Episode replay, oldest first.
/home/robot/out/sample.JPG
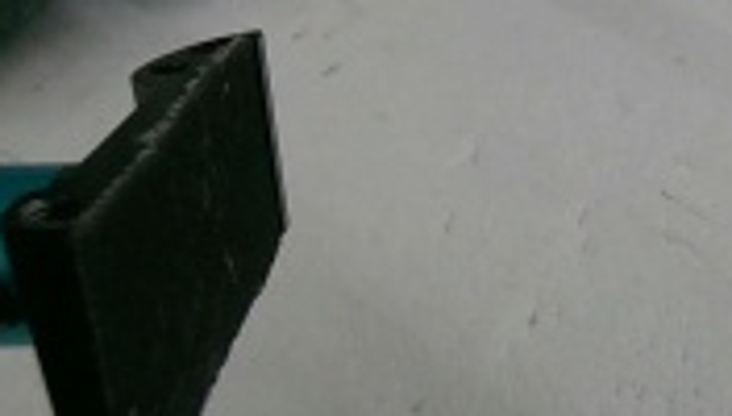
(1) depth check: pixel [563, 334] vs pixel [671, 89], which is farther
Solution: Pixel [671, 89].
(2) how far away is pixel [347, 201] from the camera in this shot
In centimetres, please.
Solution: ~19.7cm.
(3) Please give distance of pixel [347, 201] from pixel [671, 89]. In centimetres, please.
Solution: ~8.2cm.
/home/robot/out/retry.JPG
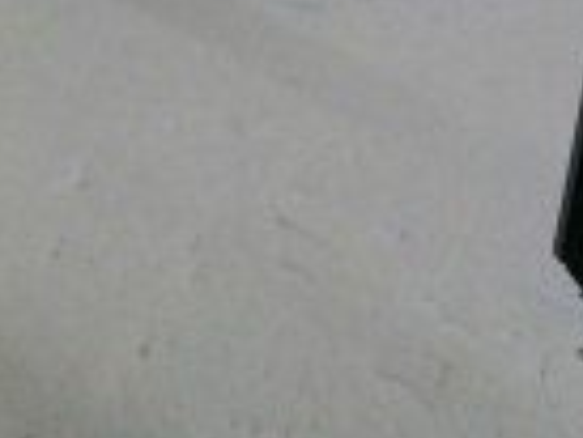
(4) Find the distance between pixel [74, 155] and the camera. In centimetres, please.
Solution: ~19.9cm.
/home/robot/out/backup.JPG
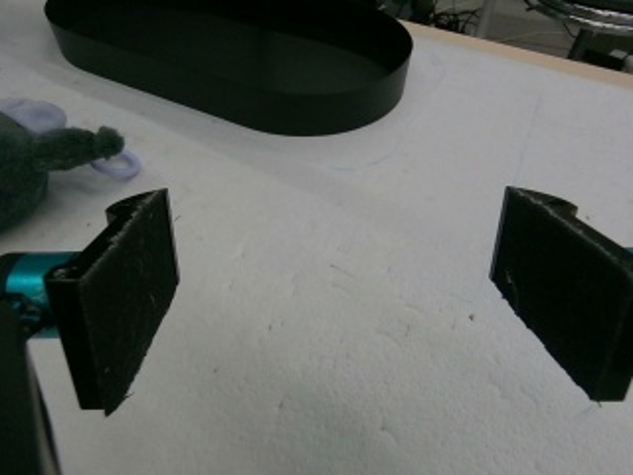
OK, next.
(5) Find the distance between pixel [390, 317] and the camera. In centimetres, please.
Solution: ~18.6cm.
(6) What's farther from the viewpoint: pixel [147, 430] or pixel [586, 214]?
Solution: Pixel [586, 214].
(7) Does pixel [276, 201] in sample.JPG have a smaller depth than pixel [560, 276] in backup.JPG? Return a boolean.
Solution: False
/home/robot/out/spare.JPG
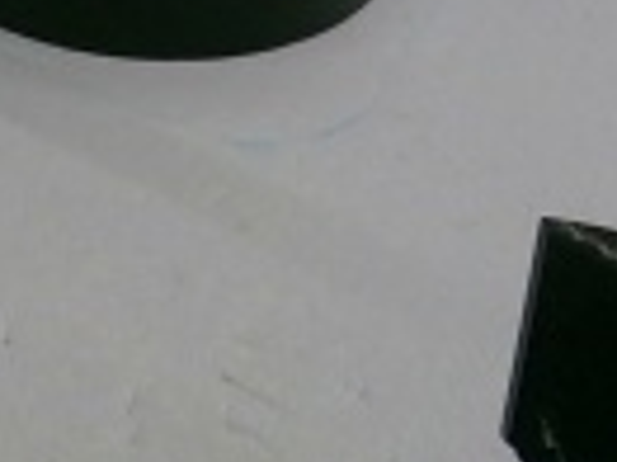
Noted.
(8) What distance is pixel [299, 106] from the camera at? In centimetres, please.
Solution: ~26.5cm.
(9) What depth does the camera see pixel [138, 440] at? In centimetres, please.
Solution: ~18.2cm.
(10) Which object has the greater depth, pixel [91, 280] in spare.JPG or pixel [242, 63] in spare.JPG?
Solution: Pixel [242, 63] in spare.JPG.
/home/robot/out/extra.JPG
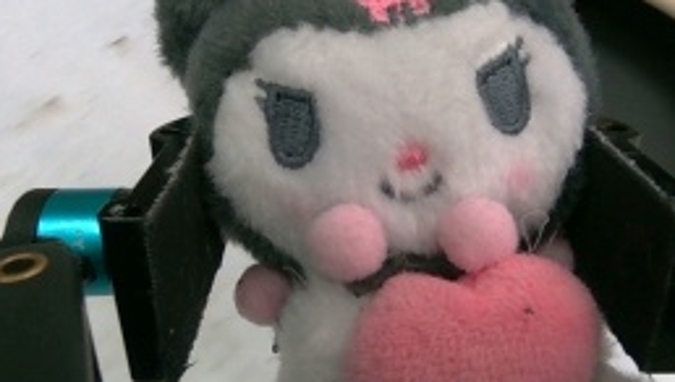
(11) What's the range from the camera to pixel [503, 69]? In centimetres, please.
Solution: ~8.3cm.
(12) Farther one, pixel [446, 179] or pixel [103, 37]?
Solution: Pixel [103, 37].
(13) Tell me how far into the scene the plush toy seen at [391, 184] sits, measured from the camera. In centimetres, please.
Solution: ~8.2cm.
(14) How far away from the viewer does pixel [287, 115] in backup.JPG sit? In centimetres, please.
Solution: ~26.1cm.
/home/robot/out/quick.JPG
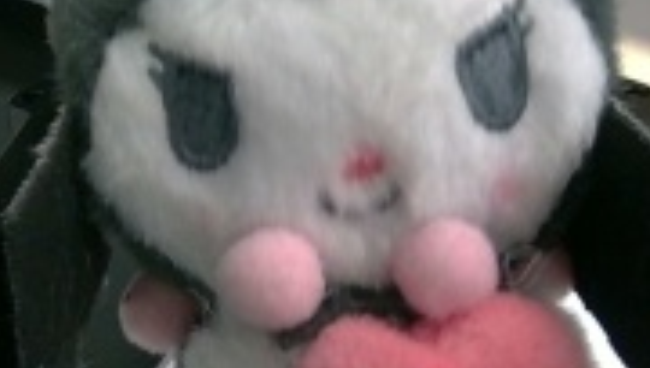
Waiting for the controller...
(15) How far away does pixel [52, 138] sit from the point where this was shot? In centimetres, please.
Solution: ~8.5cm.
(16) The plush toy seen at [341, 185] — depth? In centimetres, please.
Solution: ~8.4cm.
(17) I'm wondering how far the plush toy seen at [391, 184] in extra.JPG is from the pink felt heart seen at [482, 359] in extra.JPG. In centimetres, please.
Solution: ~2.7cm.
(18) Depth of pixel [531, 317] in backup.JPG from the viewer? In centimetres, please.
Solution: ~9.5cm.
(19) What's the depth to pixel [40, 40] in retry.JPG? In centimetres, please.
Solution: ~21.8cm.
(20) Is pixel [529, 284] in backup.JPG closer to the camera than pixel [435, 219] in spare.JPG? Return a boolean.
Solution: True
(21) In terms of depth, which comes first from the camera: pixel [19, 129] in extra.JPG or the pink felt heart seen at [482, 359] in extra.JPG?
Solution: The pink felt heart seen at [482, 359] in extra.JPG.
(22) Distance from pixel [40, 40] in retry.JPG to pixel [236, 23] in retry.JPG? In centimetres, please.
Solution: ~5.0cm.
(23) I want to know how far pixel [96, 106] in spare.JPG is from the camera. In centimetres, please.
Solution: ~24.9cm.
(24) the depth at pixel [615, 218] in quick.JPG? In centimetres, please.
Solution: ~9.6cm.
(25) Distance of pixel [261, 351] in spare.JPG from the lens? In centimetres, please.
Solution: ~20.4cm.
